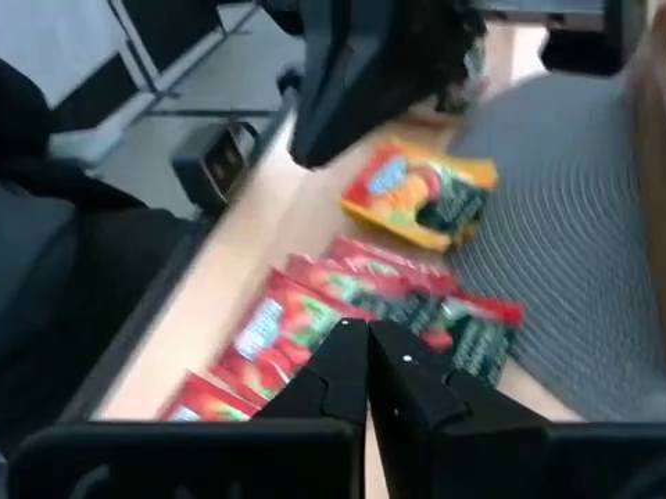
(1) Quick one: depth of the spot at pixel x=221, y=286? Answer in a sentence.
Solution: From where the picture was taken, the spot at pixel x=221, y=286 is about 0.286m away.
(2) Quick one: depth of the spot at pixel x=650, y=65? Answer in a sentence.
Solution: From where the picture was taken, the spot at pixel x=650, y=65 is about 0.287m away.
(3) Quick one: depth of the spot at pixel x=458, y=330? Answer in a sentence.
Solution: From where the picture was taken, the spot at pixel x=458, y=330 is about 0.222m away.
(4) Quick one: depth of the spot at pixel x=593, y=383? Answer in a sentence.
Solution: From where the picture was taken, the spot at pixel x=593, y=383 is about 0.199m away.
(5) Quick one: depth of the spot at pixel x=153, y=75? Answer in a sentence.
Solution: From where the picture was taken, the spot at pixel x=153, y=75 is about 2.535m away.
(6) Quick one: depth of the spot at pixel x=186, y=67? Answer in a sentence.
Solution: From where the picture was taken, the spot at pixel x=186, y=67 is about 2.689m away.
